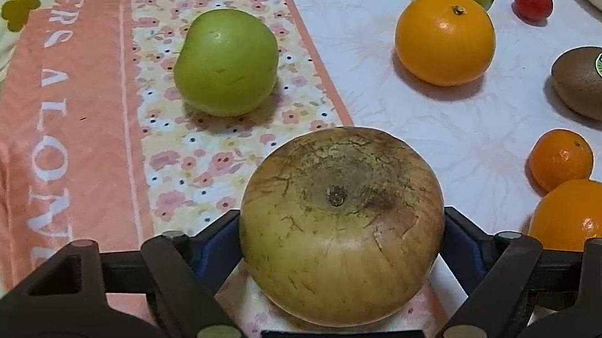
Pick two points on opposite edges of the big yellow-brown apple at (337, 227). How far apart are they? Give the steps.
Physical size ~ 6.4 cm
Edge pixels: (240, 227), (443, 227)
Size in pixels = 443 - 240 = 203 px
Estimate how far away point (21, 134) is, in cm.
17.2
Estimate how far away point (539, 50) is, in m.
0.28
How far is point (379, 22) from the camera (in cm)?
27.4
